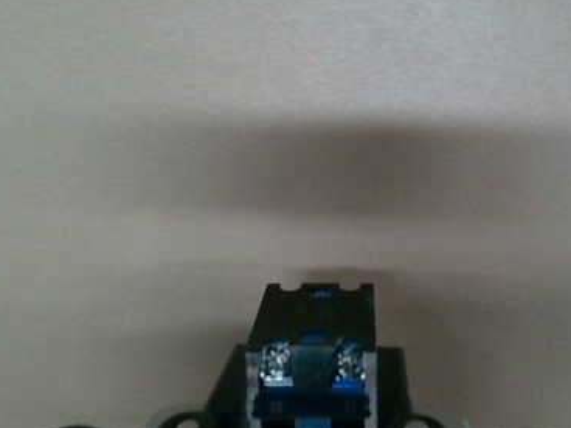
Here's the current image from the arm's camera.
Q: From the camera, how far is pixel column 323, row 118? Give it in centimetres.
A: 18 cm
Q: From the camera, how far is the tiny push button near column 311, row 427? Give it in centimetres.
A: 14 cm
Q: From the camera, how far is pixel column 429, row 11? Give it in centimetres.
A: 17 cm
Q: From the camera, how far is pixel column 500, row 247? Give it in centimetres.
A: 18 cm
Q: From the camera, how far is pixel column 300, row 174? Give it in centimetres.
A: 19 cm
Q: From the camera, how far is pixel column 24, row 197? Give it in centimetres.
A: 21 cm
